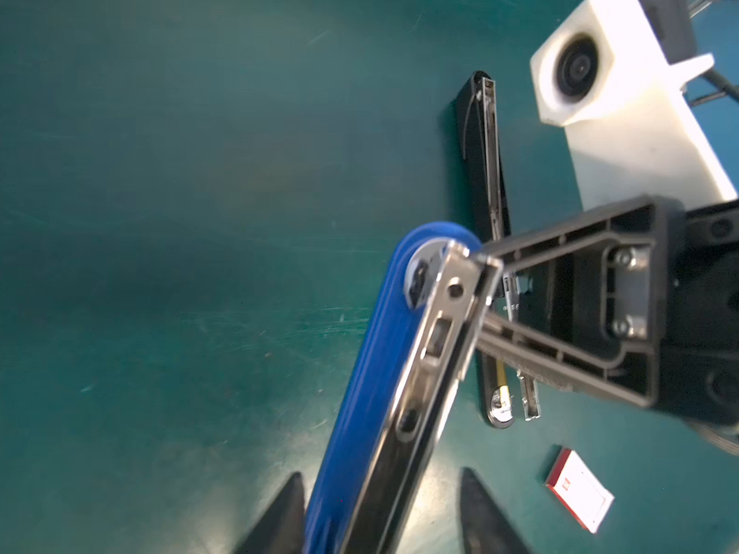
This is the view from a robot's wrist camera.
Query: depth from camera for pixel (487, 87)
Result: around 10.9 in
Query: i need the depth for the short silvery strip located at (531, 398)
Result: around 10.3 in
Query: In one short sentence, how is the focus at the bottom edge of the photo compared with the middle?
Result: The bottom edge is blurry, while the middle is sharper.
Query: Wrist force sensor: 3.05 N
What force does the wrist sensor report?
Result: 3.05 N
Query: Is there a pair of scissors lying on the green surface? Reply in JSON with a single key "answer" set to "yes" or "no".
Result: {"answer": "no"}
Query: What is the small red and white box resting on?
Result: The green surface
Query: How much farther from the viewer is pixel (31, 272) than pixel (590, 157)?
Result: around 2.0 in
